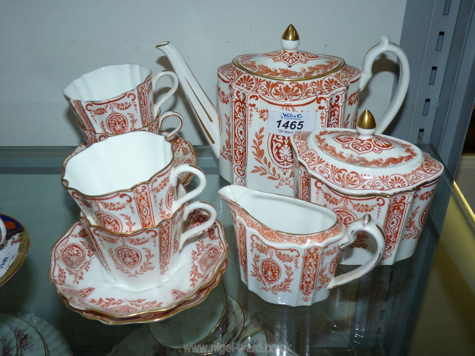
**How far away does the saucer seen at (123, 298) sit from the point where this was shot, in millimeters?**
527 mm

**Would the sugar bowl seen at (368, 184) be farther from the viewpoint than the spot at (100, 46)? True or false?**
False

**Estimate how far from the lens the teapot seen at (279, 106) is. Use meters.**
0.591 m

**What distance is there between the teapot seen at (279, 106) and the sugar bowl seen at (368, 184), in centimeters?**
11.7 cm

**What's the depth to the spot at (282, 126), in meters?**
0.602 m

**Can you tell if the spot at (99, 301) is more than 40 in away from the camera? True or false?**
False

